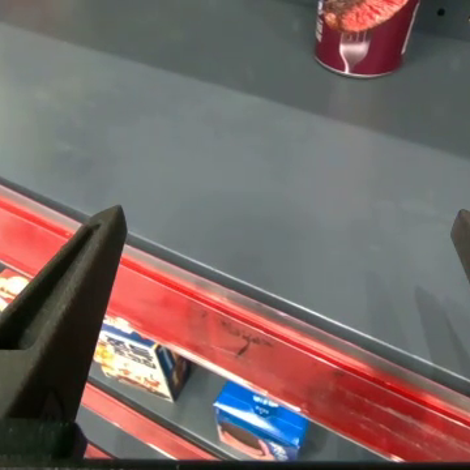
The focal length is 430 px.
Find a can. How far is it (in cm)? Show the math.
Location: (363, 26)
Endpoints: (316, 39), (407, 39)
Size in the image = 407 - 316 = 91 px
Real size ≈ 5.8 cm
Distance from the camera = focal length × real size / size in the image = 430 × 5.8 / 91 = 27.4 cm
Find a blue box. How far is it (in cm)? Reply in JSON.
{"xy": [261, 430], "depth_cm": 46.4}
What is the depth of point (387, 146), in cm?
23.5
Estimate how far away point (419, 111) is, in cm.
25.7
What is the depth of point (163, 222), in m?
0.19
